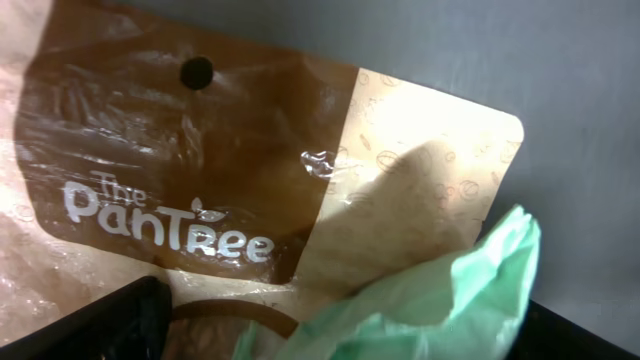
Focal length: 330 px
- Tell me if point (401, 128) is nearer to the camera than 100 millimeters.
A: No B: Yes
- B: Yes
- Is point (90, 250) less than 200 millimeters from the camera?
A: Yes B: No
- A: Yes
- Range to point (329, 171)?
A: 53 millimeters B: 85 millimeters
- B: 85 millimeters
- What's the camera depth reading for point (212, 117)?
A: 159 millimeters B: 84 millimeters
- B: 84 millimeters
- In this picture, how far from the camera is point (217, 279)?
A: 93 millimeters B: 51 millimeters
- A: 93 millimeters
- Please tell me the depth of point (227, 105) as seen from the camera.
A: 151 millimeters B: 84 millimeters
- B: 84 millimeters
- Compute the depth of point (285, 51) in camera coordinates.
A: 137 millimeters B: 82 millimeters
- B: 82 millimeters
